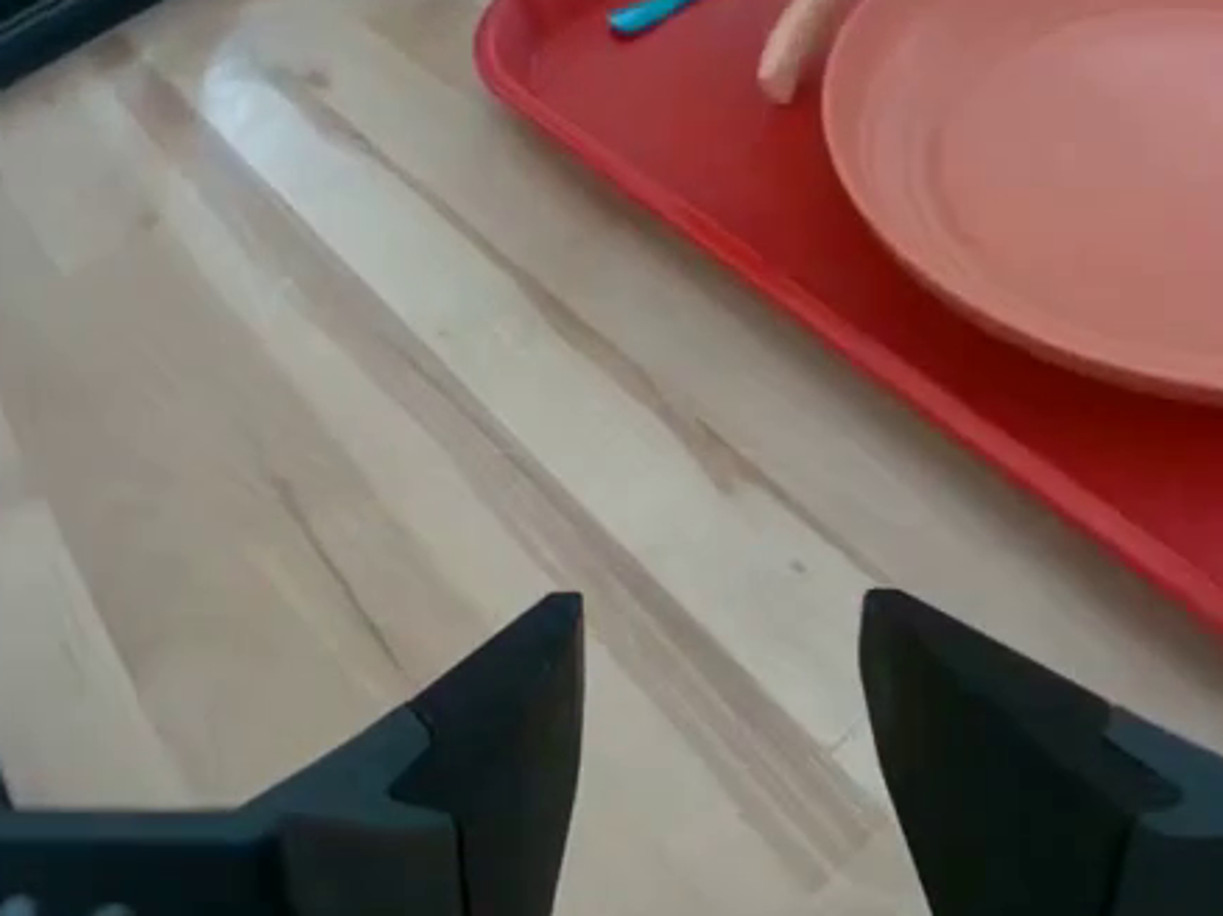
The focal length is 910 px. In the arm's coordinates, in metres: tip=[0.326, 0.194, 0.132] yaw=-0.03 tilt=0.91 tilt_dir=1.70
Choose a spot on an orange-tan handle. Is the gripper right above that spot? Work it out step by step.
Orange-tan handle: at (811, 9)
Going straight down, the gripper lands at: (783, 820)
Gap right in the image ≈ 0.036 m
Gap up in the image ≈ 0.308 m
Image right, in the arm's axes = (cos(yaw), sin(yaw)) = (cos(-0.03), sin(-0.03)) = (1.000, -0.030)
Image up, in the arm's axes = (-sin(yaw), cos(yaw)) = (0.030, 1.000)
Move = gap right × image right + gap up × image up = 0.036 × (1.000, -0.030) + 0.308 × (0.030, 1.000) = (0.045, 0.307) m
Goal = tip + move = (0.326, 0.194) + (0.045, 0.307) = (0.371, 0.501) m
Length of the move = √(0.045² + 0.307²) = 0.310 m
Lined up (within 0.02 m)? 0.310 ≥ 0.02, so no
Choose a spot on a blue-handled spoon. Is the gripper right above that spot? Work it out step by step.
Blue-handled spoon: at (638, 18)
Going straight down, the gripper lands at: (783, 820)
Gap right in the image ≈ -0.040 m
Gap up in the image ≈ 0.350 m
Image right, in the arm's axes = (cos(yaw), sin(yaw)) = (cos(-0.03), sin(-0.03)) = (1.000, -0.030)
Image up, in the arm's axes = (-sin(yaw), cos(yaw)) = (0.030, 1.000)
Move = gap right × image right + gap up × image up = -0.040 × (1.000, -0.030) + 0.350 × (0.030, 1.000) = (-0.030, 0.351) m
Goal = tip + move = (0.326, 0.194) + (-0.030, 0.351) = (0.296, 0.545) m
Length of the move = √((-0.030)² + 0.351²) = 0.352 m
Lined up (within 0.02 m)? 0.352 ≥ 0.02, so no
